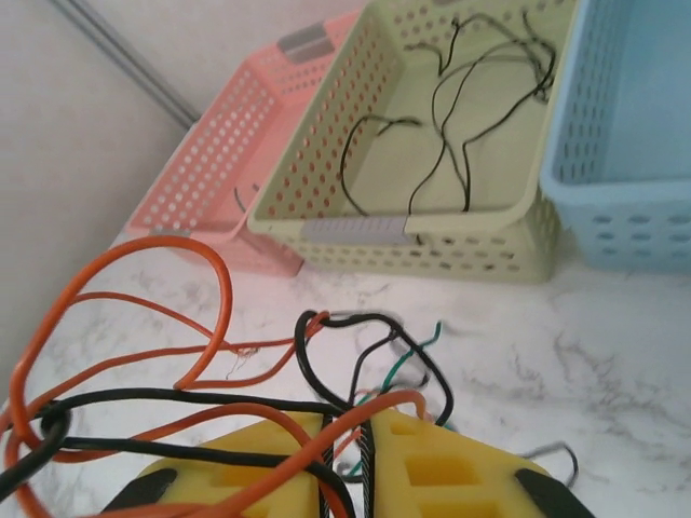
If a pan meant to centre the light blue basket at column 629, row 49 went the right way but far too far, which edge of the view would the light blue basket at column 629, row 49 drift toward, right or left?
left
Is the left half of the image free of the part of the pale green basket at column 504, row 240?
yes
